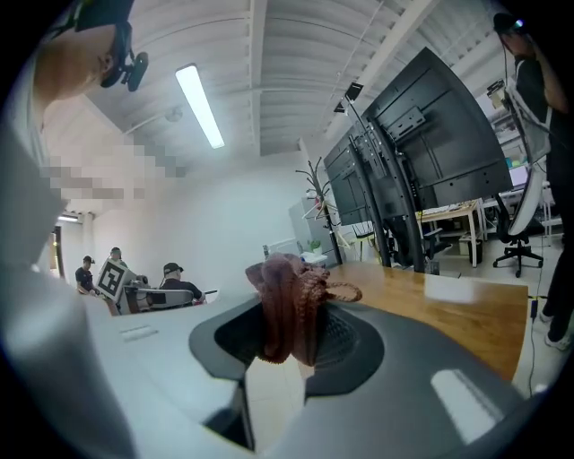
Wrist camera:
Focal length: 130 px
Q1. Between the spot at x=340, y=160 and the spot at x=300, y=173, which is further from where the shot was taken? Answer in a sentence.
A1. The spot at x=300, y=173 is deeper.

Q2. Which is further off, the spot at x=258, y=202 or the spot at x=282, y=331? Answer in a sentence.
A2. My answer is the spot at x=258, y=202.

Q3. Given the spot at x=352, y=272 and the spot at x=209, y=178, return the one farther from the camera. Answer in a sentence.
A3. The spot at x=209, y=178 is more distant.

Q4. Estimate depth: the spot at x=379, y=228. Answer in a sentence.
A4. The camera is 0.672 m from the spot at x=379, y=228.

